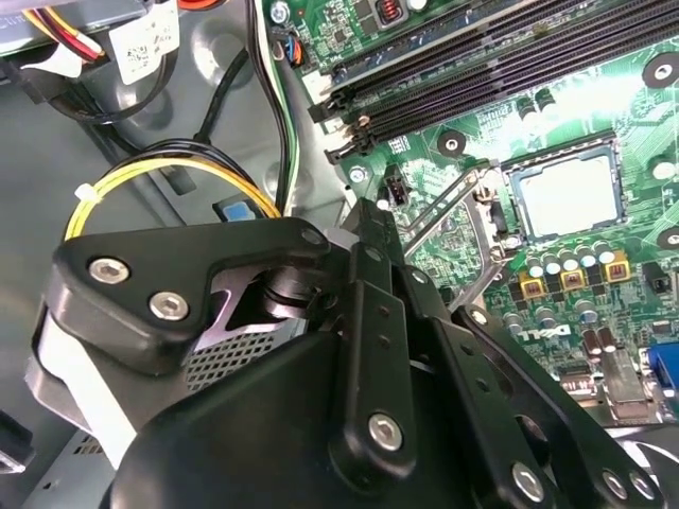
Query: Of the spot at pixel (311, 352) and the spot at pixel (673, 294), which is a longer way from the camera?
Result: spot at pixel (673, 294)
Query: Give me the depth of the spot at pixel (246, 126). Answer in centimeters. Just the number.
Result: 20.4
Query: How much greater is the camera distance to the spot at pixel (228, 191) than to the spot at pixel (516, 221) (centimeters)? Just the number.
Result: 3.6
Query: What's the range from the camera to the spot at pixel (379, 271) (centimeters)? Just the number.
Result: 11.5
Query: From where this photo was taken, how far away is the spot at pixel (658, 491) (centimeters)? Just the number.
Result: 8.1
